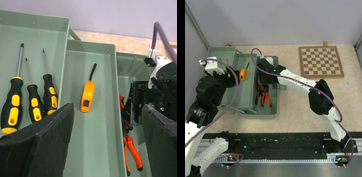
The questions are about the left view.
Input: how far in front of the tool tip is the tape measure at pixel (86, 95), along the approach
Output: about 4.7 inches
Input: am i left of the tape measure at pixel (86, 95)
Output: no
